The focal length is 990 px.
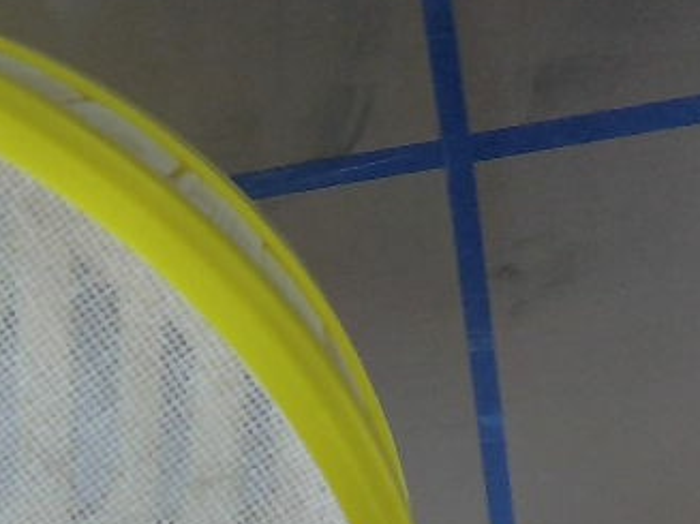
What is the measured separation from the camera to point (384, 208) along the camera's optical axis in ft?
1.174

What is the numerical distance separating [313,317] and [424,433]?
248 millimetres

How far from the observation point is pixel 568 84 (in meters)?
0.347

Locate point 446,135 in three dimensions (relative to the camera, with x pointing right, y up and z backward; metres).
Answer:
(0.034, 0.044, -0.352)

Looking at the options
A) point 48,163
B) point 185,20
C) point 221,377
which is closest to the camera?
point 48,163

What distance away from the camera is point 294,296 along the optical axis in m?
0.134

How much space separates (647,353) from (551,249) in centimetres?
5.5

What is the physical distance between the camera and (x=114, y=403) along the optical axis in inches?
6.16

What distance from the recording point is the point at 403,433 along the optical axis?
0.377 metres

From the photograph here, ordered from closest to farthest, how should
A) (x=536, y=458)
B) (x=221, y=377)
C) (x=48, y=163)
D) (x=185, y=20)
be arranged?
(x=48, y=163) → (x=221, y=377) → (x=185, y=20) → (x=536, y=458)

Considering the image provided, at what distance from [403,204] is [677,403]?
12.9 cm

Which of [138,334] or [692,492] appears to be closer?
[138,334]

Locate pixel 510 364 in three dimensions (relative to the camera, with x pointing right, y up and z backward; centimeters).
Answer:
(6.0, -3.9, -36.9)

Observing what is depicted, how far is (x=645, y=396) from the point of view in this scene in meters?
0.370

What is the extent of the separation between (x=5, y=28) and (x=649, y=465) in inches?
11.17

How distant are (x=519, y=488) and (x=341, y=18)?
0.187 meters

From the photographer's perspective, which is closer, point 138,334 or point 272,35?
point 138,334

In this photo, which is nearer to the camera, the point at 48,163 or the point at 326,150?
the point at 48,163

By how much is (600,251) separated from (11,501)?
0.249m

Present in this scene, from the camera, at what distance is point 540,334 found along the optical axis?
36.6 cm

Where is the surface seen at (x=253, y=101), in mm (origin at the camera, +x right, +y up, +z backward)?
(-34, 56, -351)

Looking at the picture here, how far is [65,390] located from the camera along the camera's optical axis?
0.157 m

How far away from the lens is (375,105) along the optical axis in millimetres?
350
